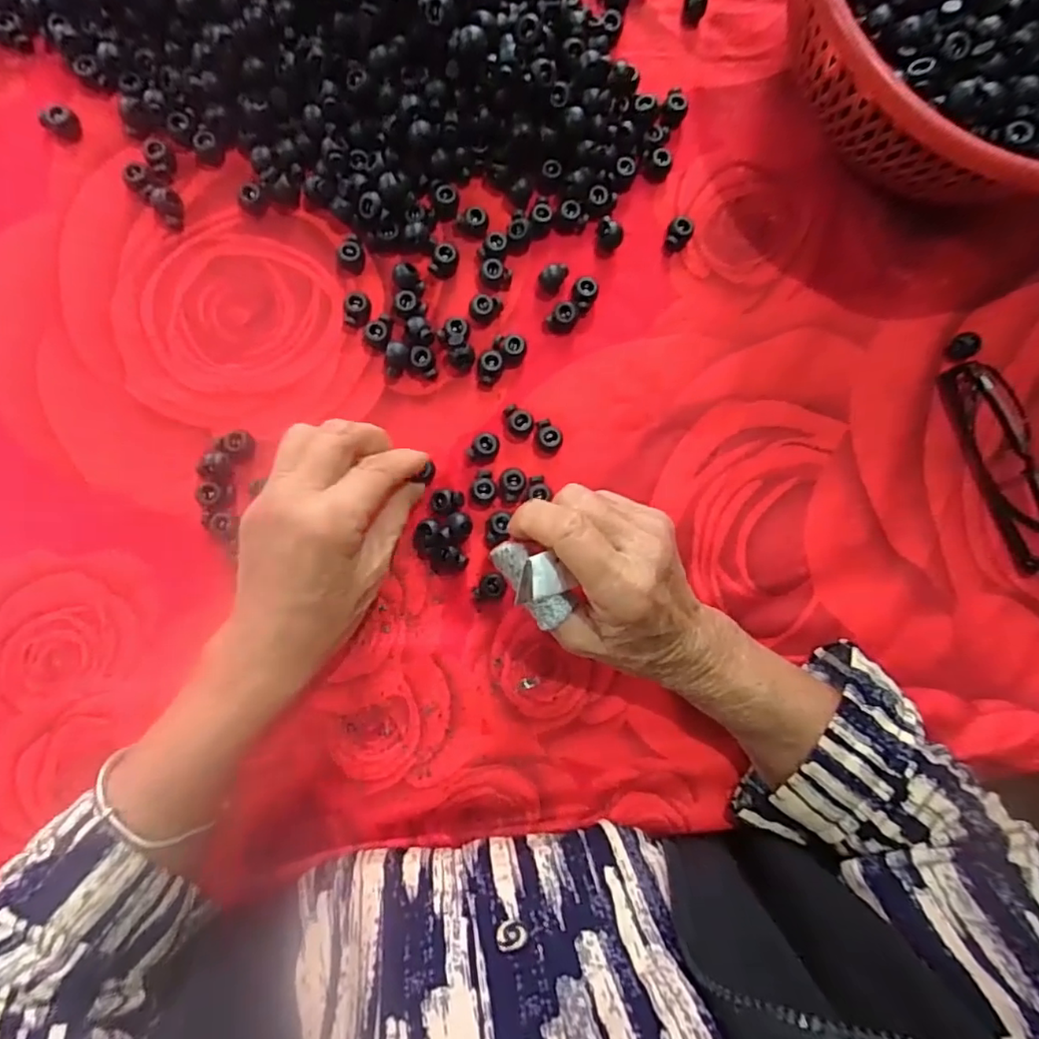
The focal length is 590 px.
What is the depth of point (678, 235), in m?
0.354
